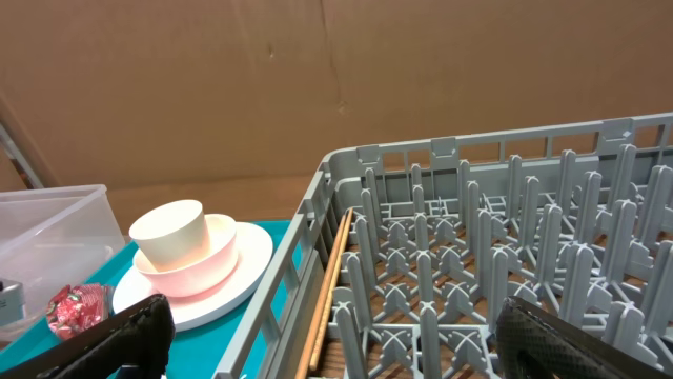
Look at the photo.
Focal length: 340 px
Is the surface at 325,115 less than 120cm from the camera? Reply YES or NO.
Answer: YES.
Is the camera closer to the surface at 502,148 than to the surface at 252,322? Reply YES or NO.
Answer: NO.
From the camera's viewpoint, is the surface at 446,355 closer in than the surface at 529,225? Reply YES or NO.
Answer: YES.
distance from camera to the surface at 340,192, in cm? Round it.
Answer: 46
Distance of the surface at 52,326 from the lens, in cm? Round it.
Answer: 36
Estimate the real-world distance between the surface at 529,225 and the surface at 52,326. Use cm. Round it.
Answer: 51
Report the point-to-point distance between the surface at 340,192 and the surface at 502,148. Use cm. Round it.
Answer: 21
